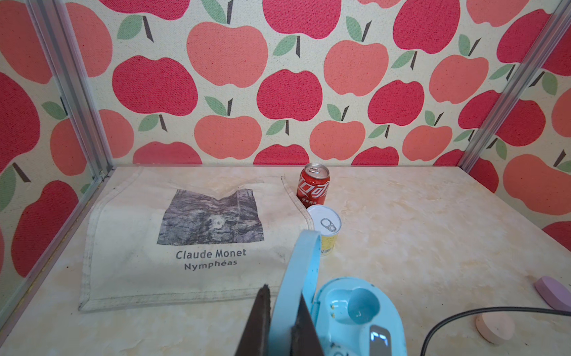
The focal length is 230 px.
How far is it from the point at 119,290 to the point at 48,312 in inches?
4.04

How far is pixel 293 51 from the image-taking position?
0.554 m

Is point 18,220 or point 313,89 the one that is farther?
point 313,89

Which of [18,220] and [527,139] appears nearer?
[18,220]

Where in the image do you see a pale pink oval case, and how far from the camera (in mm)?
(495,327), 376 mm

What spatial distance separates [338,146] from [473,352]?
0.522 metres

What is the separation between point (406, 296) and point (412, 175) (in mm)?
439

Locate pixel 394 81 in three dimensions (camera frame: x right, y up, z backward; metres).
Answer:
(0.318, 0.265, -0.659)

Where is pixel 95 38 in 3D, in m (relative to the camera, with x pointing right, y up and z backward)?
(-0.402, 0.277, -0.454)

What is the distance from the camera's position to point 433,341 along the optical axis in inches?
14.56

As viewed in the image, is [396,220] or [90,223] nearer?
[90,223]

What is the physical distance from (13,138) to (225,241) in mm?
402

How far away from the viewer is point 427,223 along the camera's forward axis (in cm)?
58.2

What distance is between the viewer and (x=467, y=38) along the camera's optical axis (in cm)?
62.9

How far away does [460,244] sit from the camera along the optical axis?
1.778 feet

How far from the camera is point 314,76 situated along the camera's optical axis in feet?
1.968

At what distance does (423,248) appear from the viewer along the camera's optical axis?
51.5cm

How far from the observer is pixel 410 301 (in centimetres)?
41.6
